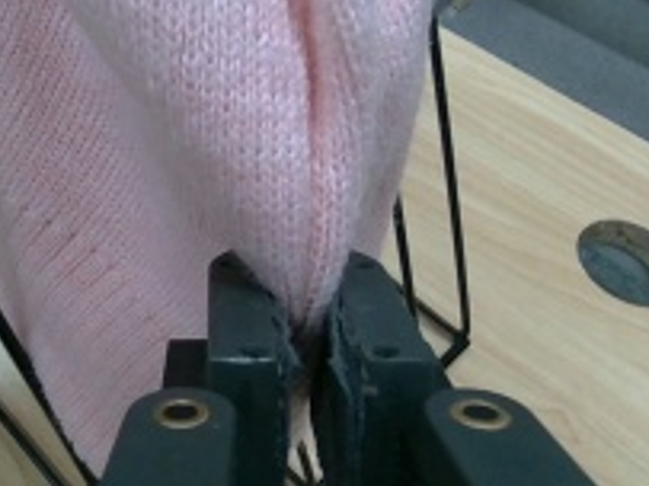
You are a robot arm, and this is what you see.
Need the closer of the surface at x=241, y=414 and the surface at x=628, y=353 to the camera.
The surface at x=241, y=414.

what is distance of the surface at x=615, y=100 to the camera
Roughly 54.4 inches.

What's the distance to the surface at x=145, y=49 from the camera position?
Roughly 3.2 inches.

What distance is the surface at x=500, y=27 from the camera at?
Roughly 58.0 inches.

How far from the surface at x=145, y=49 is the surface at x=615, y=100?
Roughly 56.5 inches.

